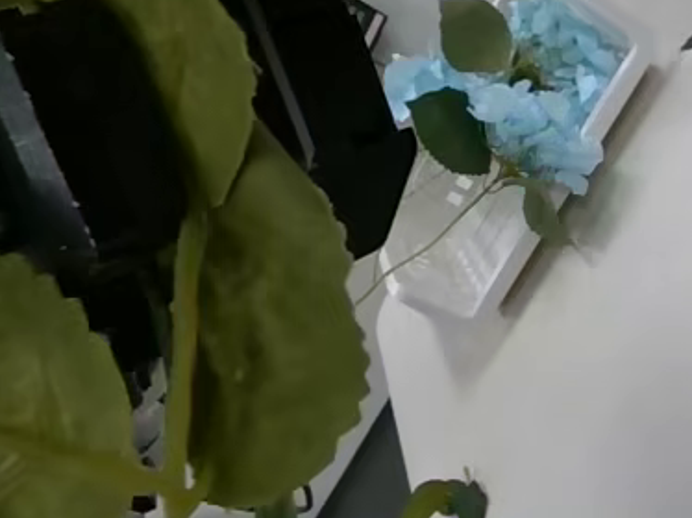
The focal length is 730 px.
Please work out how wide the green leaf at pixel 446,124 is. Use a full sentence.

For the green leaf at pixel 446,124, the width is 5.7 cm.

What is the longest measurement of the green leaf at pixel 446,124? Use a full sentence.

From one end to the other, the green leaf at pixel 446,124 is roughly 8.8 cm.

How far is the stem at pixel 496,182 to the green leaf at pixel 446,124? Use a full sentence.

Taking depth into account, the stem at pixel 496,182 and the green leaf at pixel 446,124 are 9.8 cm apart.

